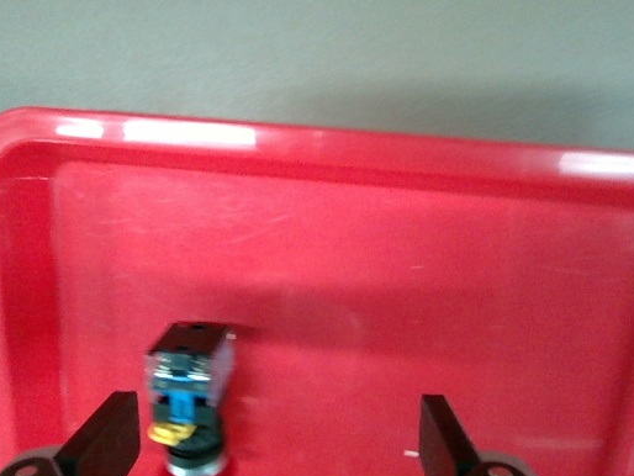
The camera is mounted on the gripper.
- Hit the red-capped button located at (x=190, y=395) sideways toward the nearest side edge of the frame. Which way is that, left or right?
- Left
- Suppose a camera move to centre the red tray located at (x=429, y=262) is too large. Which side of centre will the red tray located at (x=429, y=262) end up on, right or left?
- Left
